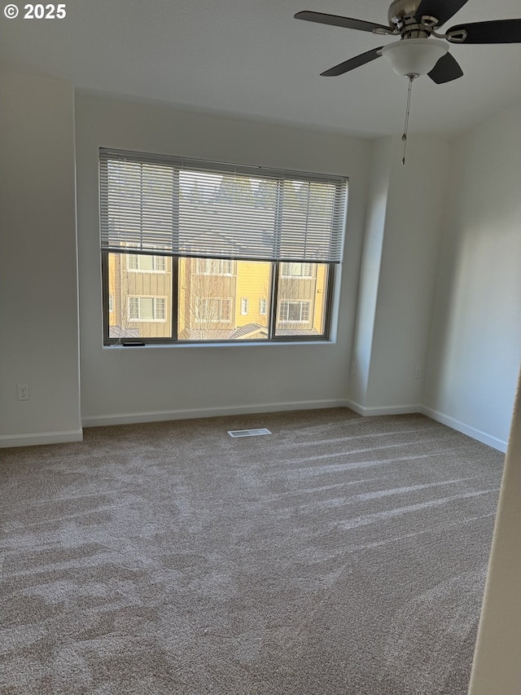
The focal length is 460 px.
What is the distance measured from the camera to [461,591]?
2062mm

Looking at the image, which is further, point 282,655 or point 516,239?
point 516,239

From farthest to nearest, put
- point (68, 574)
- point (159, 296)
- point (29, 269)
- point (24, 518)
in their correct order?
point (159, 296), point (29, 269), point (24, 518), point (68, 574)

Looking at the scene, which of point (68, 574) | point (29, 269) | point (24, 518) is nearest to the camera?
point (68, 574)

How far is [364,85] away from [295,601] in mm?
3212

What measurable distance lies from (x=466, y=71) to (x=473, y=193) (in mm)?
1130

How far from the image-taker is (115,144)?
3428mm

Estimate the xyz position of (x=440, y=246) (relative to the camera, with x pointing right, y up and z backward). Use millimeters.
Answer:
(1681, 945, -4262)

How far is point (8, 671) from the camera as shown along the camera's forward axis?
5.13 ft

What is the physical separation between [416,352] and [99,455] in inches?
118

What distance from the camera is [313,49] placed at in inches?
106

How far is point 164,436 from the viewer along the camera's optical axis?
364cm

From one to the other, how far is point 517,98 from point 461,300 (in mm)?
1576

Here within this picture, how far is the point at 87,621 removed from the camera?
1786 mm

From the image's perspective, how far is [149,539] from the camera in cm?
232

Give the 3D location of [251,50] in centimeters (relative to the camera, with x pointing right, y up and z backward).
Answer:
(-6, 177, -272)

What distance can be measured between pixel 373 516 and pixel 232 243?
245 centimetres

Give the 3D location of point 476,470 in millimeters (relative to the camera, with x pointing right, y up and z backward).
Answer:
(1573, -895, -3312)

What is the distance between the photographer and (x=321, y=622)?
1.84 metres

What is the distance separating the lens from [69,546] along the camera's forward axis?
224 centimetres

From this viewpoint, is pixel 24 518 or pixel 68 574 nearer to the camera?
pixel 68 574

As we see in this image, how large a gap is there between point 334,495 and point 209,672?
56.3 inches

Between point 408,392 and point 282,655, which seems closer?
point 282,655
